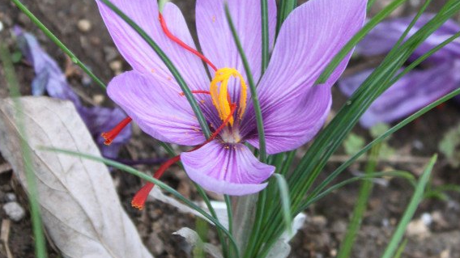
How far does the green blade of grass at x=149, y=42 lie from the point of view of this shot? Report lengths in centimetres. Roughly is fine. Tell me briefly.
Its depth is about 17 centimeters.
